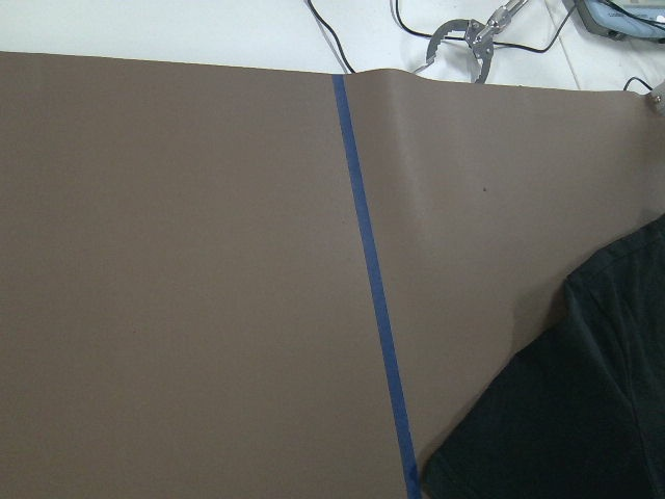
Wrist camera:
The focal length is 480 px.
> I need the actual distance from the point at (304, 167) to the point at (557, 327), not the on-screen one. Use m. No need to be exact. Reply in plain English.
I get 0.23 m.
> I want to know how far the point at (321, 44) is from the camera. Use m. No need to be exact. Reply in plain English.
About 0.57 m.
> Estimate the real-world distance between the point at (150, 44) and the point at (227, 221). Use m. No need to be exact. Reply in plain English.
Best guess: 0.27 m.
